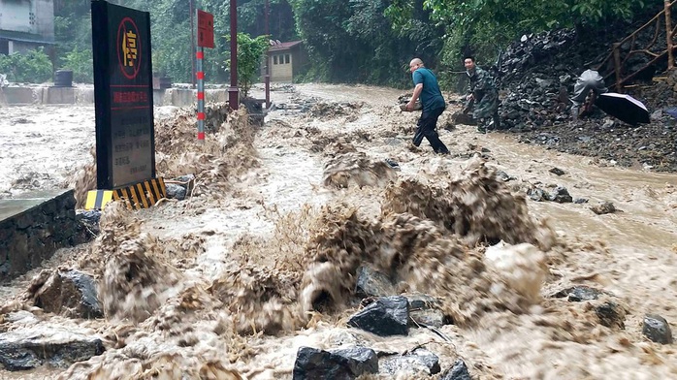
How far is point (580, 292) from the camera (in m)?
4.176
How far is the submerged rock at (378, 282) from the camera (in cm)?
433.2
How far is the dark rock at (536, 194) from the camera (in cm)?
756.4
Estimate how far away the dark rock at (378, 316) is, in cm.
358.0
